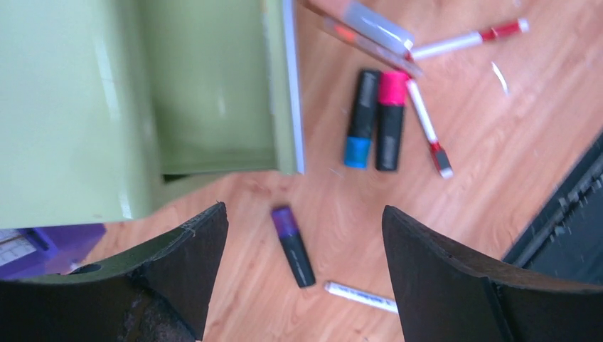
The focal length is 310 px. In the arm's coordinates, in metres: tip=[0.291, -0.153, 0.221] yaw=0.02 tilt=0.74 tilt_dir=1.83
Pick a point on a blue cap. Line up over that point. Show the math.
Blue cap: at (358, 144)
Going straight down, the gripper lands at: (342, 158)
Gap right in the picture ≈ 0.017 m
Gap up in the picture ≈ 0.017 m
Picture right, in the arm's axes = (cos(yaw), sin(yaw)) = (cos(0.02), sin(0.02)) = (1.000, 0.020)
Picture up, in the arm's axes = (-sin(yaw), cos(yaw)) = (-0.020, 1.000)
Move = gap right · picture right + gap up · picture up = 0.017 · (1.000, 0.020) + 0.017 · (-0.020, 1.000) = (0.017, 0.017) m
Goal = tip + move = (0.291, -0.153) + (0.017, 0.017) = (0.308, -0.136) m
Length of the move = √(0.017² + 0.017²) = 0.024 m
Already lined up (within 0.02 m)? 0.024 ≥ 0.02, so no
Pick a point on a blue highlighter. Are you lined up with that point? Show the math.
Blue highlighter: at (367, 90)
Going straight down, the gripper lands at: (342, 158)
Gap right in the picture ≈ 0.023 m
Gap up in the picture ≈ 0.073 m
Picture right, in the arm's axes = (cos(yaw), sin(yaw)) = (cos(0.02), sin(0.02)) = (1.000, 0.020)
Picture up, in the arm's axes = (-sin(yaw), cos(yaw)) = (-0.020, 1.000)
Move = gap right · picture right + gap up · picture up = 0.023 · (1.000, 0.020) + 0.073 · (-0.020, 1.000) = (0.022, 0.073) m
Goal = tip + move = (0.291, -0.153) + (0.022, 0.073) = (0.313, -0.080) m
Length of the move = √(0.022² + 0.073²) = 0.076 m
Lined up (within 0.02 m)? 0.076 ≥ 0.02, so no
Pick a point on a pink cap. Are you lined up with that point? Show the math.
Pink cap: at (392, 85)
Going straight down, the gripper lands at: (342, 158)
Gap right in the picture ≈ 0.050 m
Gap up in the picture ≈ 0.079 m
Picture right, in the arm's axes = (cos(yaw), sin(yaw)) = (cos(0.02), sin(0.02)) = (1.000, 0.020)
Picture up, in the arm's axes = (-sin(yaw), cos(yaw)) = (-0.020, 1.000)
Move = gap right · picture right + gap up · picture up = 0.050 · (1.000, 0.020) + 0.079 · (-0.020, 1.000) = (0.048, 0.080) m
Goal = tip + move = (0.291, -0.153) + (0.048, 0.080) = (0.339, -0.073) m
Length of the move = √(0.048² + 0.080²) = 0.093 m
Lined up (within 0.02 m)? 0.093 ≥ 0.02, so no
